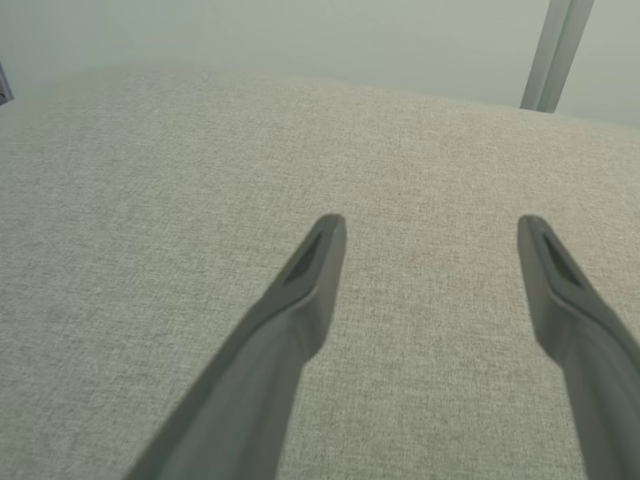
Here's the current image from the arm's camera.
Of pixel (315, 295) and pixel (34, 458), which lies nearer to the camera?

pixel (315, 295)

How far from the camera would you say pixel (195, 117) is (millimetres)?

343

Depth reading at pixel (247, 278) (millimetres)?

224

What distance is pixel (468, 470) from the camera at (millimetres)?

158

Distance from camera to pixel (602, 323): does it exceed 52 millimetres?

yep

Estimate how far from the lens pixel (497, 214) is. (Unit: millimetres)

257

how far apart pixel (247, 278) and pixel (195, 117)
(Unit: millimetres)

173

Distance between pixel (34, 458) and pixel (468, 470) please
(Unit: millimetres)

153

